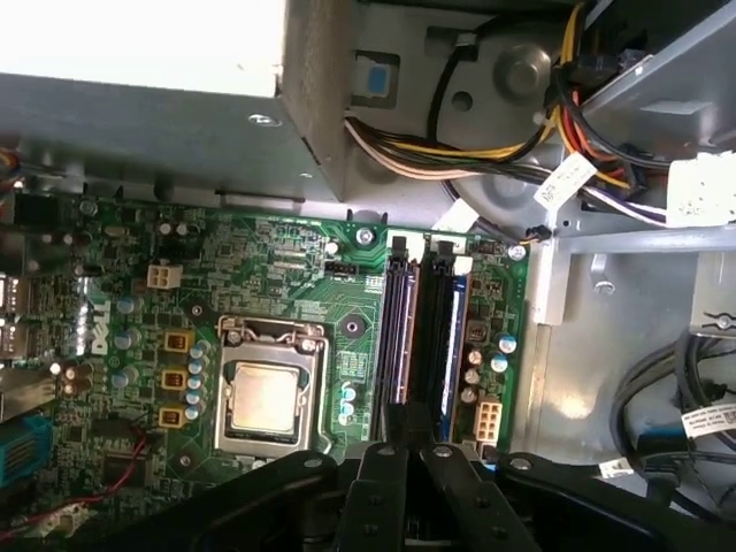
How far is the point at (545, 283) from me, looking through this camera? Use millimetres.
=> Around 222 mm.
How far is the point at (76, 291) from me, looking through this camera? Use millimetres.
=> Around 218 mm.
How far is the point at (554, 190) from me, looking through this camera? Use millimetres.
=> Around 190 mm.
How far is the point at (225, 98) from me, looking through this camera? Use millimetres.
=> Around 75 mm.
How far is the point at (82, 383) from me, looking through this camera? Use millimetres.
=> Around 220 mm.
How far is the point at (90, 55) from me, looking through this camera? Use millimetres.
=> Around 72 mm.
